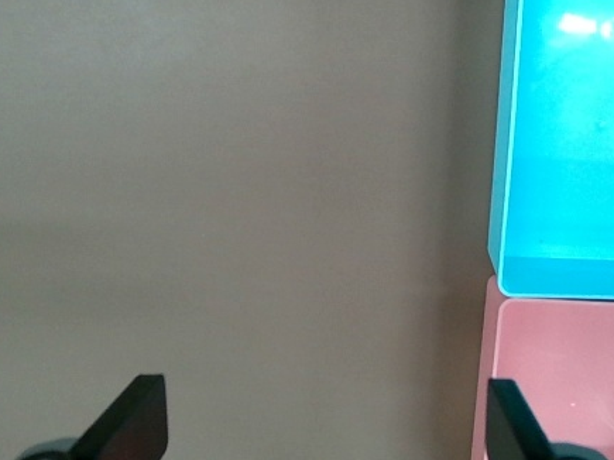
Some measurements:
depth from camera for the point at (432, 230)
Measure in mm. around 598mm
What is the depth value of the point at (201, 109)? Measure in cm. around 59.9cm
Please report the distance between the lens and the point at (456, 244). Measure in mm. around 598mm
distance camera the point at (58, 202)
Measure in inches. around 25.4in
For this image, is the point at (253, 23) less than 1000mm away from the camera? yes
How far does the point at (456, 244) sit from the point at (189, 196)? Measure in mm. around 302mm
